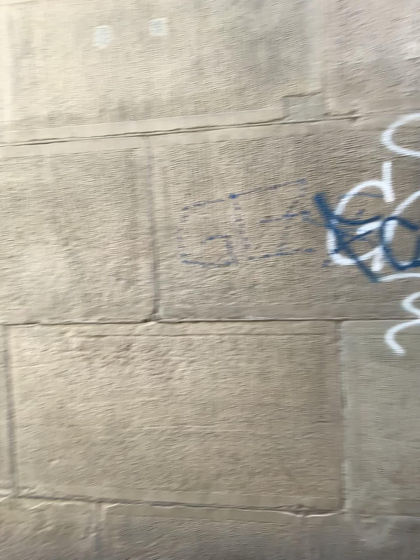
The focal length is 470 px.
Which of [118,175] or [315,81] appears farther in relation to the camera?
[118,175]

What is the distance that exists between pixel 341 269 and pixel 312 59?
94 cm

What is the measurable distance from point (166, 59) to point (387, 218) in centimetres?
125

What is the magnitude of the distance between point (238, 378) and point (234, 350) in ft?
0.45

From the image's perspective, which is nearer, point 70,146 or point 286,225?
point 286,225

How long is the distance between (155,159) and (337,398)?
1397 millimetres

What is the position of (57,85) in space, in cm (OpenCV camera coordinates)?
(-75, -94, 228)

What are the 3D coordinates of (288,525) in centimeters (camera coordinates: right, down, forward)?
(37, 117, 221)

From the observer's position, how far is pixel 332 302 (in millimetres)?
2121

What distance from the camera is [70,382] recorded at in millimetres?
2359

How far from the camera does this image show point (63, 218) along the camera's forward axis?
2311 mm

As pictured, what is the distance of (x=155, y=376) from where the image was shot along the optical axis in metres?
2.29

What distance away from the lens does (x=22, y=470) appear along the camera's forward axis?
2.44 metres

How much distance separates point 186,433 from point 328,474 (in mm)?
691

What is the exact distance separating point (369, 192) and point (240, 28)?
946 millimetres

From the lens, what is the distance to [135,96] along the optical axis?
2.22 metres

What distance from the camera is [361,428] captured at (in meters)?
2.13

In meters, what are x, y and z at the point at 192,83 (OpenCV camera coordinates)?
(-0.09, -0.91, 2.17)

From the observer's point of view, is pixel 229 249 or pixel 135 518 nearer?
pixel 229 249

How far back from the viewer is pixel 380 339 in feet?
6.86

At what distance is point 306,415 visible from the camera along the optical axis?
7.11ft
